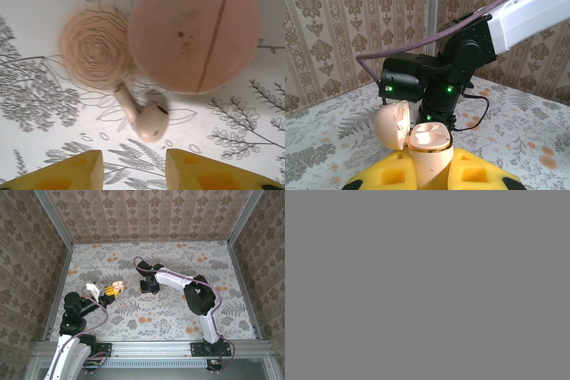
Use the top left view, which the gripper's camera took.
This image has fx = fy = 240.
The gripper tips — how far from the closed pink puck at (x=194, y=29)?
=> 5.5 centimeters
